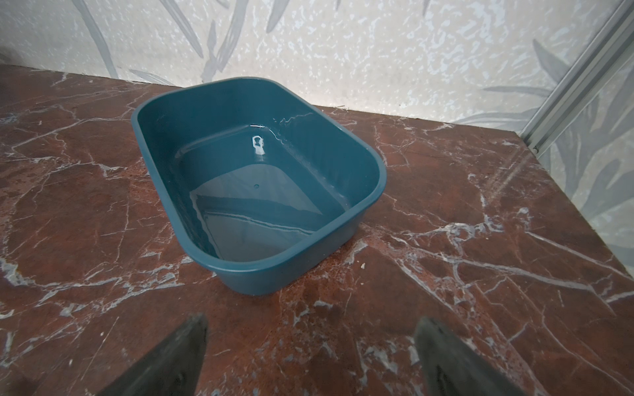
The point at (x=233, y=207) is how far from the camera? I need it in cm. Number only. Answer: 23
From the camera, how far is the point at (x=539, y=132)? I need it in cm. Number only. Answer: 37
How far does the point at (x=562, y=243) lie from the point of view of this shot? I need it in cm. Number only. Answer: 23
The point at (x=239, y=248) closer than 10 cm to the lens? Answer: nope
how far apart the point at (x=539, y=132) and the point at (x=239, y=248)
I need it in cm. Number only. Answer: 51
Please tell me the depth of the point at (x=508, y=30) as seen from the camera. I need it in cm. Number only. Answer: 32
